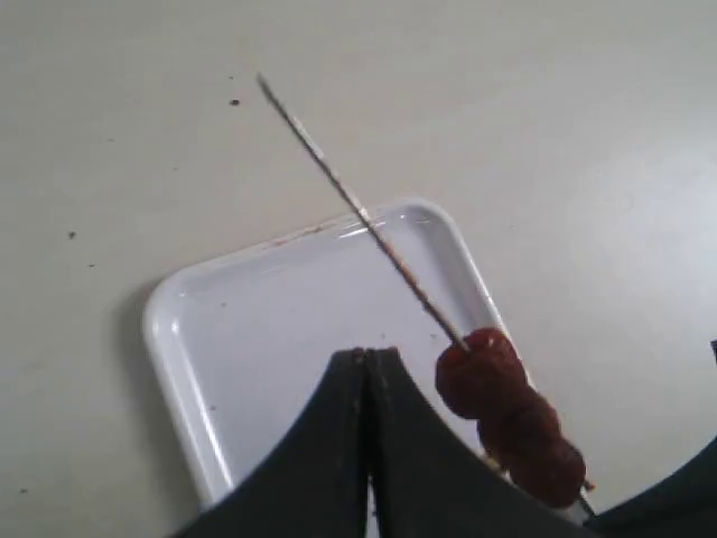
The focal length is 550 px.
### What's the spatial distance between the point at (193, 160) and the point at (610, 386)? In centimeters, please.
It comes to 30 centimeters.

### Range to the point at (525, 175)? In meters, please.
Around 0.40 meters.

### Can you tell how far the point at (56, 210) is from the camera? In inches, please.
The point at (56, 210) sits about 12 inches away.

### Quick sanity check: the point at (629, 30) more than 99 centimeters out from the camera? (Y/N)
N.

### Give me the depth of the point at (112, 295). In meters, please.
Somewhere near 0.30 meters.

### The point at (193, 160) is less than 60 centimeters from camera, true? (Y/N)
Y.

